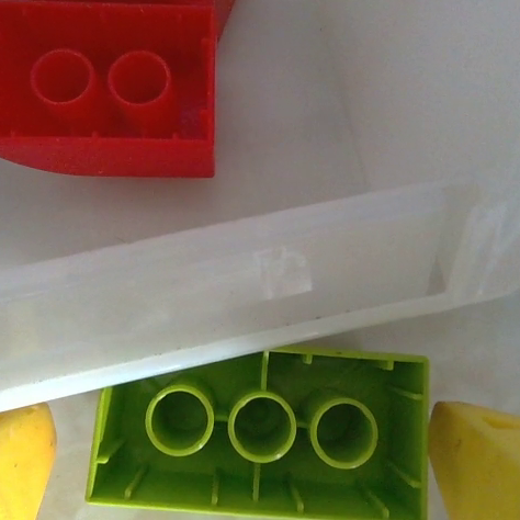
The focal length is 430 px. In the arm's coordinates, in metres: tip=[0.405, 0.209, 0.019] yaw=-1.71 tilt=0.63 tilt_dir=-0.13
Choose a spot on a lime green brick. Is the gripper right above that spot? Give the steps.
Lime green brick: at (262, 443)
Going straight down, the gripper lands at: (243, 424)
Offset right in the image ≈ 0.003 m
Offset up in the image ≈ -0.003 m
Image right, in the arm's axes = (cos(yaw), sin(yaw)) = (cos(-1.71), sin(-1.71)) = (-0.139, -0.990)
Image up, in the arm's axes = (-sin(yaw), cos(yaw)) = (0.990, -0.139)
Move = offset right · image right + offset up · image up = 0.003 · (-0.139, -0.990) + (-0.003) · (0.990, -0.139) = (-0.003, -0.003) m
Target = tip + move = (0.405, 0.209) + (-0.003, -0.003) = (0.402, 0.206) m
Distance to move = √((-0.003)² + (-0.003)²) = 0.004 m
Lined up (within 0.02 m)? 0.004 < 0.02, so yes
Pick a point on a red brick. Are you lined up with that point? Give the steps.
Red brick: at (98, 87)
Going straight down, the gripper lands at: (243, 424)
Offset right in the image ≈ -0.031 m
Offset up in the image ≈ 0.070 m
Image right, in the arm's axes = (cos(yaw), sin(yaw)) = (cos(-1.71), sin(-1.71)) = (-0.139, -0.990)
Image up, in the arm's axes = (-sin(yaw), cos(yaw)) = (0.990, -0.139)
Move = offset right · image right + offset up · image up = -0.031 · (-0.139, -0.990) + 0.070 · (0.990, -0.139) = (0.074, 0.021) m
Target = tip + move = (0.405, 0.209) + (0.074, 0.021) = (0.479, 0.230) m
Distance to move = √(0.074² + 0.021²) = 0.077 m
Lined up (within 0.02 m)? 0.077 ≥ 0.02, so no
